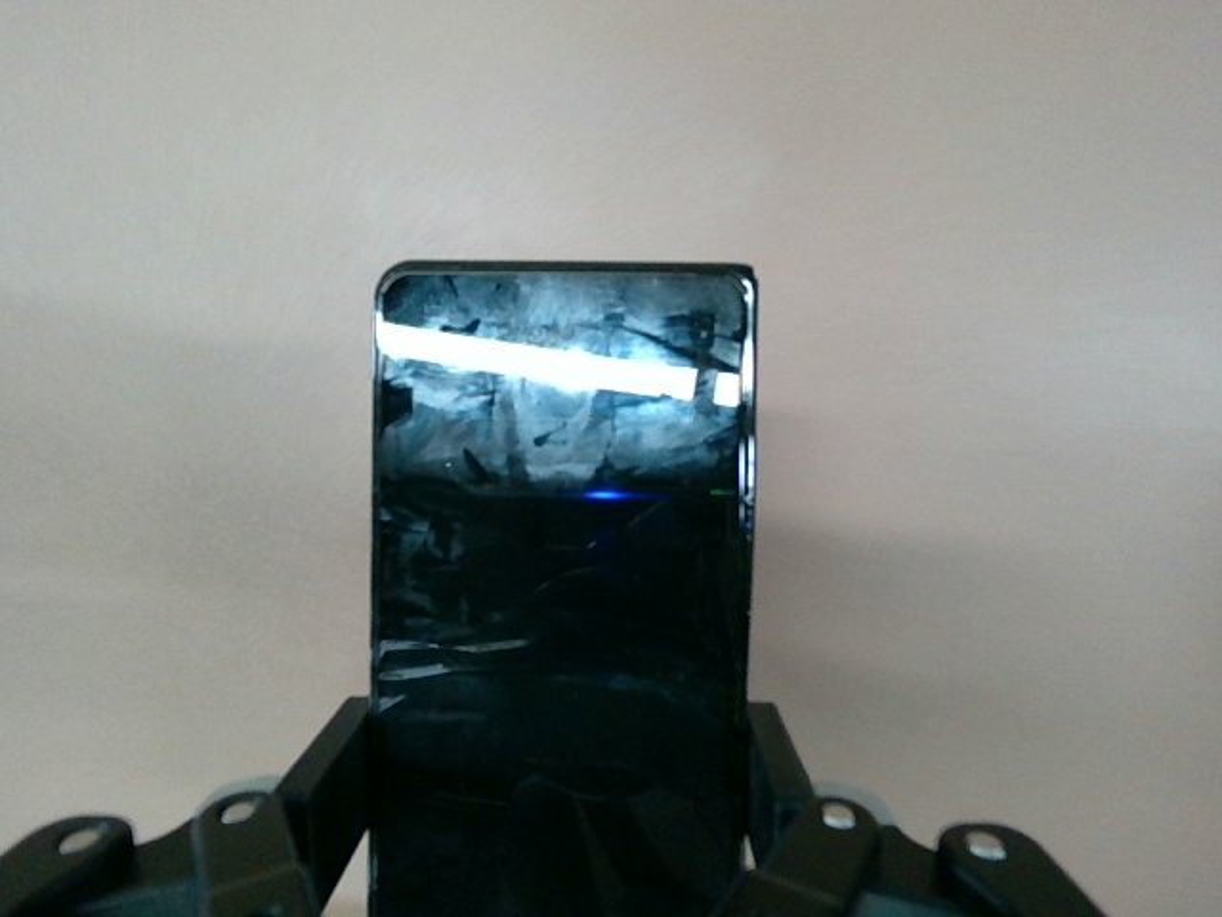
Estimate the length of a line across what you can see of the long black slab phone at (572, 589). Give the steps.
True span: about 7.2 cm
Edges: (370, 589), (750, 590)
Span in the image = sqrt((750 - 370)^2 + (590 - 589)^2) = 380 px
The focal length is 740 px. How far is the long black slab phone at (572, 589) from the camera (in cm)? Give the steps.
Depth = focal length * true span / span in the image = 740 * 7.2 / 380 = 14.0 cm
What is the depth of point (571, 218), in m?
0.265
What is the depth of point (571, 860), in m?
0.141
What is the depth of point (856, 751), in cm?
29.0
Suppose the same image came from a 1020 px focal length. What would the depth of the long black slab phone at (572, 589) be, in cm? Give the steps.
Depth = focal length * true span / span in the image = 1020 * 7.2 / 380 = 19.3 cm
